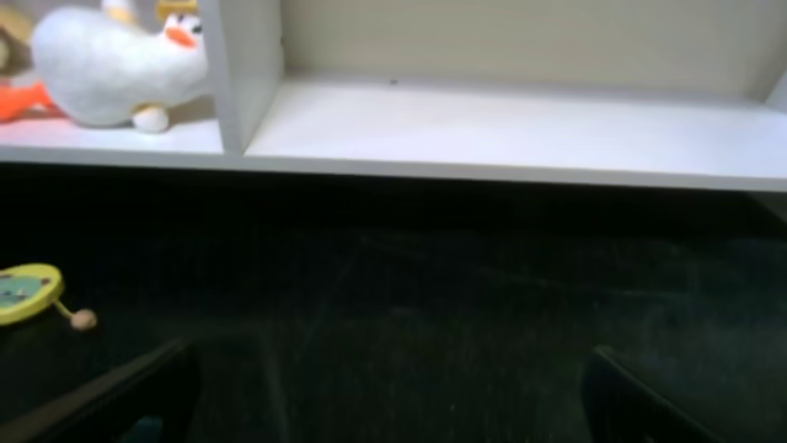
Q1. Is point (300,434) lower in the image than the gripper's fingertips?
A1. yes

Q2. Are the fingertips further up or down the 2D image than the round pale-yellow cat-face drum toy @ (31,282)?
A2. down

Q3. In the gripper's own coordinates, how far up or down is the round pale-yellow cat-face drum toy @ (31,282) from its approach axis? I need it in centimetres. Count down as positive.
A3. 8.8

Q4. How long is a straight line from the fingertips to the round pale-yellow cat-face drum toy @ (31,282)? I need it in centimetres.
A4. 29.8

